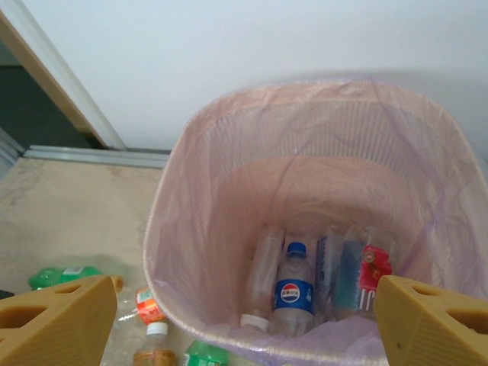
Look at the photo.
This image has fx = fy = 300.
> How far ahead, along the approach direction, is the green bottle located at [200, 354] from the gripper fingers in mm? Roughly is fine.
Estimated 181 mm.
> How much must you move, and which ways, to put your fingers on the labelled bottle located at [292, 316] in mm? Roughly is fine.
I'd say 64 mm to the right, 271 mm down and 210 mm forward.
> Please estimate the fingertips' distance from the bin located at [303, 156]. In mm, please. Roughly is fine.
The bin is 297 mm away.
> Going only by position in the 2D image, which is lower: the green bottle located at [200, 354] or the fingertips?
In the 2D image, the green bottle located at [200, 354] appears lower than the fingertips.
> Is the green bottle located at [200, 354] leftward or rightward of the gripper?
Left!
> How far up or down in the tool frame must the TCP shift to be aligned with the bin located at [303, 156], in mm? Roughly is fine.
The up/down offset of the bin located at [303, 156] from the tool axis, in the gripper's frame, is 69 mm down.
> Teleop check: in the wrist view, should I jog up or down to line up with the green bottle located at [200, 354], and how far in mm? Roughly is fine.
About 311 mm down.
